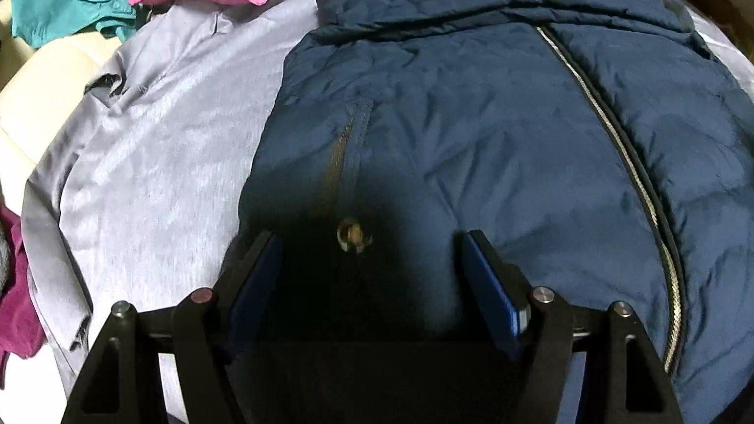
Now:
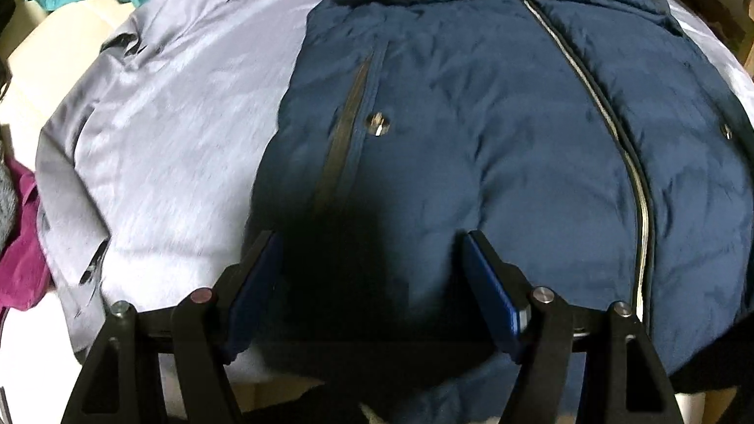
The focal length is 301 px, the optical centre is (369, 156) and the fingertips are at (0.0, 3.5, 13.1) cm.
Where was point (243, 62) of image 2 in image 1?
[215, 118]
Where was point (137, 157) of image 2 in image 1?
[114, 226]
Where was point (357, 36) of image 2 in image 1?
[335, 92]
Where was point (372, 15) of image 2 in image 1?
[357, 58]
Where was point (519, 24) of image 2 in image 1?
[534, 61]
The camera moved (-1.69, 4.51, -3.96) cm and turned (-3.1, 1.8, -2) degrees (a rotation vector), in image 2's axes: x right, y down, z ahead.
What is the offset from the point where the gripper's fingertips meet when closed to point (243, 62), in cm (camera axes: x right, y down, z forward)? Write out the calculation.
In image 1: (215, 118)
Lens distortion: large, but it mostly cancels out here
With the camera's turn undone = (215, 118) rotated by (3.1, -1.8, 2) degrees = (203, 95)
Disparity in x = 203 - 243 = -40 px
Pixels from centre = 203 - 369 = -166 px
Depth = (focal length * move right - pixels from centre * move ahead) / disparity = (301 * (-1.69) - (-166) * (-3.96)) / (-40) = (-508.69 - 657.36) / (-40) = -1166.05 / (-40) = 29.2 cm
Right of the camera: about -13.6 cm
Down from the camera: about -10.1 cm
Offset = (right, down, depth) - fingertips = (-13.6, -10.1, 29.2) - (0.0, 3.5, 13.1) = (-13.6, -13.6, 16.1) cm
Is that point where the fingertips would close? no
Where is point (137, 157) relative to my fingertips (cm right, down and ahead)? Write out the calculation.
In image 1: (114, 226)
Lens distortion: too large to triangulate
Depth: about 23.8 cm
Right of the camera: about -23.5 cm
Down from the camera: about 0.1 cm
Offset = (right, down, depth) - fingertips = (-23.5, 0.1, 23.8) - (0.0, 3.5, 13.1) = (-23.5, -3.4, 10.7) cm
Is that point where the fingertips would close? no
